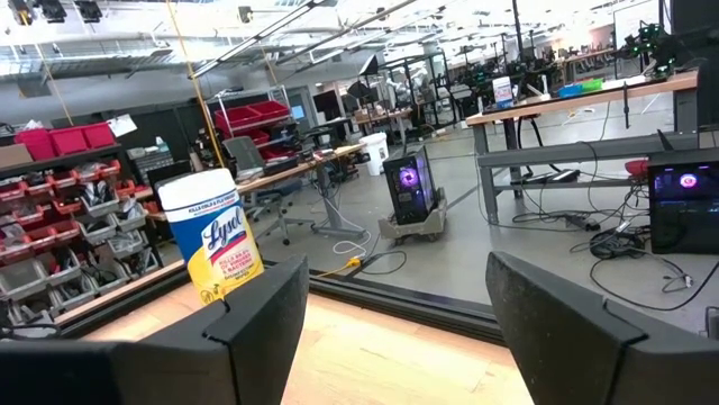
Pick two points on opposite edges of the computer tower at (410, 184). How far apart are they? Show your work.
Real size ≈ 47.8 cm
Endpoints: (404, 156), (419, 222)
Size in pixels = √((419 - 404)² + (222 - 156)²) = 68 px
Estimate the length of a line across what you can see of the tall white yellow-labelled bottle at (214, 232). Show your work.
Real size ≈ 9.8 cm
Endpoints: (179, 246), (246, 220)
Size in pixels = √((246 - 179)² + (246 - 220)²) = 72 px
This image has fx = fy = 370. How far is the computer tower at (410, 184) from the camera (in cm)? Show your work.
Distance = focal length · real size / size in pixels = 370 · 47.8 / 68 = 260.1 cm
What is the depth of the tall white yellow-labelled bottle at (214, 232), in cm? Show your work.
Distance = focal length · real size / size in pixels = 370 · 9.8 / 72 = 50.4 cm
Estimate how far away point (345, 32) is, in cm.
475.5
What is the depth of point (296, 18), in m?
4.54
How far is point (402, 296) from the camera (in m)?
0.46
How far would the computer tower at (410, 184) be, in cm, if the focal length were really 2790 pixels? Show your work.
Distance = focal length · real size / size in pixels = 2790 · 47.8 / 68 = 1961.2 cm
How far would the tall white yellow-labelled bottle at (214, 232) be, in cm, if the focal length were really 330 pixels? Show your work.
Distance = focal length · real size / size in pixels = 330 · 9.8 / 72 = 44.9 cm
